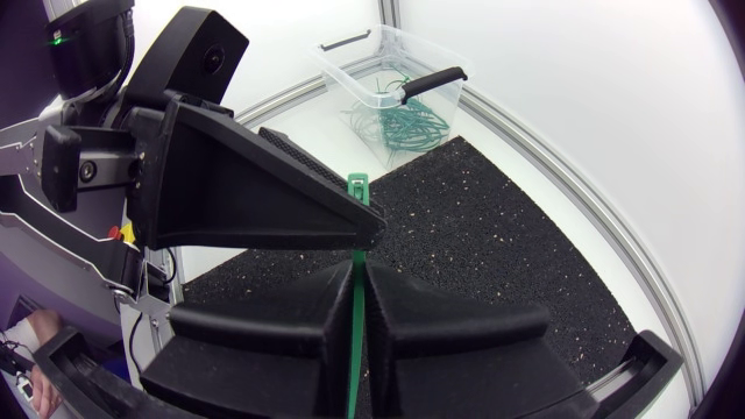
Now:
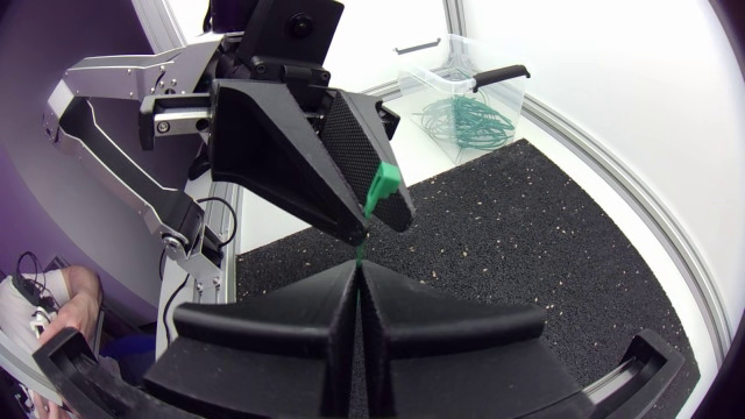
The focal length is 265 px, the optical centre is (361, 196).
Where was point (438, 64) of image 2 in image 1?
[369, 53]
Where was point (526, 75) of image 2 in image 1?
[463, 77]
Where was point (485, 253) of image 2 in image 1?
[420, 269]
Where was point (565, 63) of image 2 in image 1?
[507, 56]
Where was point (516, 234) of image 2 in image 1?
[451, 246]
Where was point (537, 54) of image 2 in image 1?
[476, 44]
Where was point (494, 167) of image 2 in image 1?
[427, 171]
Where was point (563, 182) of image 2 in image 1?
[502, 184]
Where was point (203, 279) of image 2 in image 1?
[156, 316]
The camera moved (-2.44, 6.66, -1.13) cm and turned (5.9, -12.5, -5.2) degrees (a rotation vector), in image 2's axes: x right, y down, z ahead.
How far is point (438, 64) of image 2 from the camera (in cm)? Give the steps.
In image 1: (369, 53)
Lens distortion: too large to triangulate
Estimated depth ≈ 67.8 cm
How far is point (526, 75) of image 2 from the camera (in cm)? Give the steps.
In image 1: (463, 77)
Lens distortion: too large to triangulate
Estimated depth ≈ 31.7 cm
